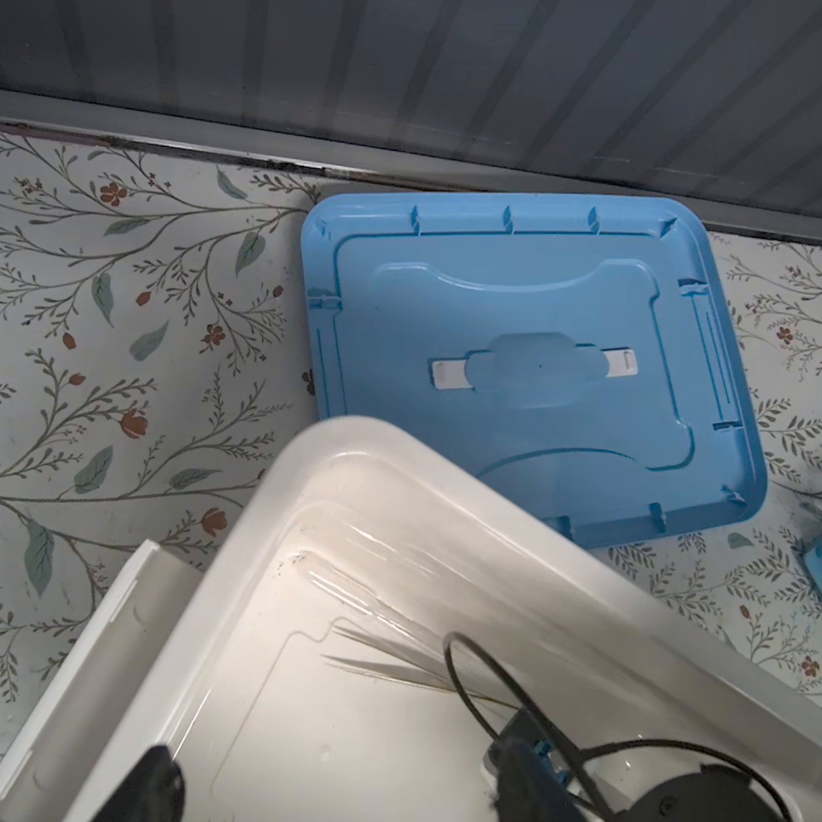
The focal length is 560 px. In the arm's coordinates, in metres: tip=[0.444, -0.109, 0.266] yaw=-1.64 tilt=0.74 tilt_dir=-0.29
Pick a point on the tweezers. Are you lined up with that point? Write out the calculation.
Tweezers: pixel (399, 661)
Spot straight below the gripper: (245, 660)
Offset right in the image ≈ 0.095 m
Offset up in the image ≈ -0.002 m
Image right, in the arm's axes = (cos(yaw), sin(yaw)) = (cos(-1.64), sin(-1.64)) = (-0.069, -0.998)
Image up, in the arm's axes = (-sin(yaw), cos(yaw)) = (0.998, -0.069)
Move = offset right * image right + offset up * image up = 0.095 * (-0.069, -0.998) + (-0.002) * (0.998, -0.069) = (-0.009, -0.095) m
Goal = tip + move = (0.444, -0.109) + (-0.009, -0.095) = (0.435, -0.204) m
Distance to move = sqrt((-0.009)^2 + (-0.095)^2) = 0.095 m
Lined up (within 0.02 m)? 0.095 >= 0.02, so no
